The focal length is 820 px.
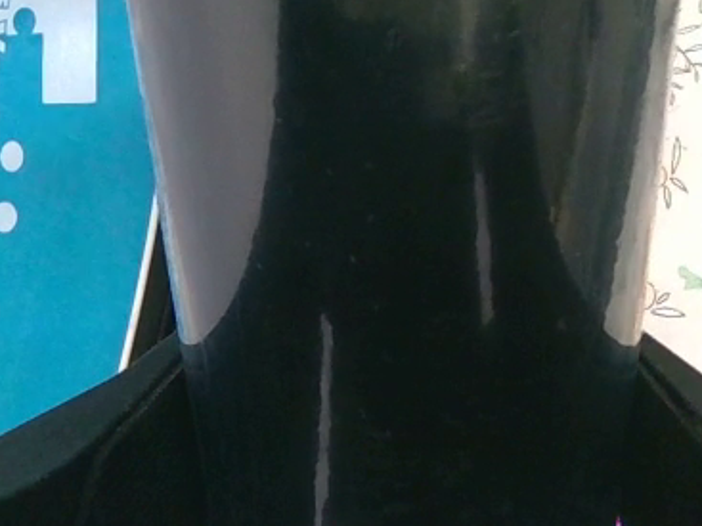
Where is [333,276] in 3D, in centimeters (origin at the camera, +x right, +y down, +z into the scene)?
(-0.2, 0.1, 9.1)

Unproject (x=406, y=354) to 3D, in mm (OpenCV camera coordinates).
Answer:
(6, 10, 92)

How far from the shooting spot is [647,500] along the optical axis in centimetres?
10.6

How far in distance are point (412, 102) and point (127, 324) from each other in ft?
0.832

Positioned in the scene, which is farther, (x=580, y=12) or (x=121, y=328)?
(x=121, y=328)

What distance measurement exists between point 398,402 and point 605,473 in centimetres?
3.4

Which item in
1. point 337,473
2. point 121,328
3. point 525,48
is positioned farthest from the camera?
point 121,328

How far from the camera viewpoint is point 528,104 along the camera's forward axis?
8.1 cm

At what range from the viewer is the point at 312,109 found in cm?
8.4

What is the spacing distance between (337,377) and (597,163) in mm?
38

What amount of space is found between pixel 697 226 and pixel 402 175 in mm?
198

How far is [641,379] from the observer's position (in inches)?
4.28

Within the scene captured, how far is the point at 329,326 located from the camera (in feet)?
0.306

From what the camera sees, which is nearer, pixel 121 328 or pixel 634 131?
pixel 634 131

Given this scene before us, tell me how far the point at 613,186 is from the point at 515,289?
0.055 ft

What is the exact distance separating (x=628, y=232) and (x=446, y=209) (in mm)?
26

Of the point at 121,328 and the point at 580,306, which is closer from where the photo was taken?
the point at 580,306

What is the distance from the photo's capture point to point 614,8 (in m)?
0.082

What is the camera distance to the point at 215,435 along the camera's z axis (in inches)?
4.42

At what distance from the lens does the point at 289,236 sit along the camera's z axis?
0.091 metres

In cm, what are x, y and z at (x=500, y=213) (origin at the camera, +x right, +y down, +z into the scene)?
(1.6, -0.5, 8.5)

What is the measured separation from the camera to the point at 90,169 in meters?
0.321

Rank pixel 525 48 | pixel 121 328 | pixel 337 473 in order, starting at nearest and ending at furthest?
pixel 525 48
pixel 337 473
pixel 121 328
